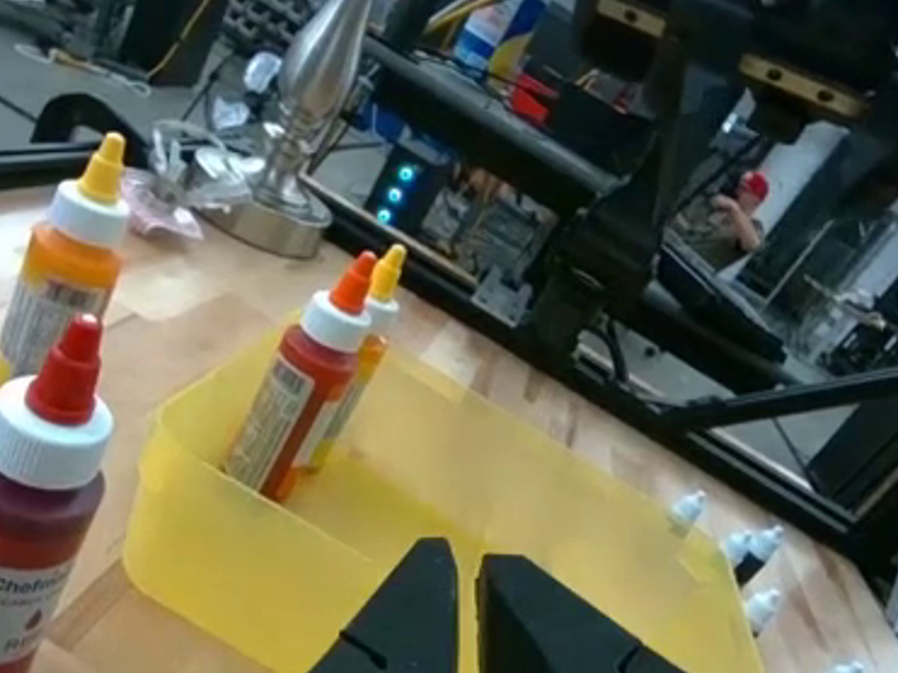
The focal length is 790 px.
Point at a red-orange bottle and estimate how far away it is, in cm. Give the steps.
Pixel: (303, 388)
Edge pixels: (277, 355), (345, 387)
Span in the image = √((345 − 277)² + (387 − 355)²) = 75 px
Actual span ≈ 3.3 cm
Depth = focal length × actual span ÷ span in the image = 790 × 3.3 ÷ 75 = 34.8 cm
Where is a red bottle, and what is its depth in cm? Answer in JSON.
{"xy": [27, 485], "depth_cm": 18.9}
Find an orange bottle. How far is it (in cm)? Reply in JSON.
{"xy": [71, 265], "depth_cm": 31.2}
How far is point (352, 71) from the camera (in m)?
0.640
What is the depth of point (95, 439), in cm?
19.5
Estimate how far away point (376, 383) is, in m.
0.435
